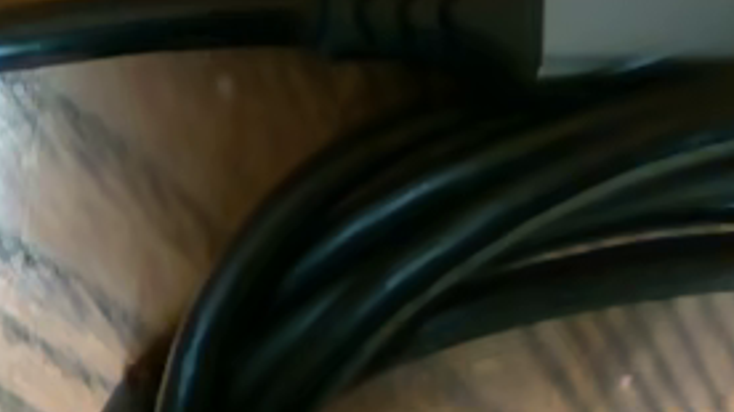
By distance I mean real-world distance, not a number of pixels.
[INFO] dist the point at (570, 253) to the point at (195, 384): 3.6 cm
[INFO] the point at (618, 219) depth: 7.7 cm
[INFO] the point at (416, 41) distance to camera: 6.9 cm
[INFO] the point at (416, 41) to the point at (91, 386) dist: 5.2 cm
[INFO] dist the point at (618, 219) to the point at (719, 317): 2.7 cm
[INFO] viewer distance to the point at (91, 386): 9.2 cm
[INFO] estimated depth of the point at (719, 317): 9.7 cm
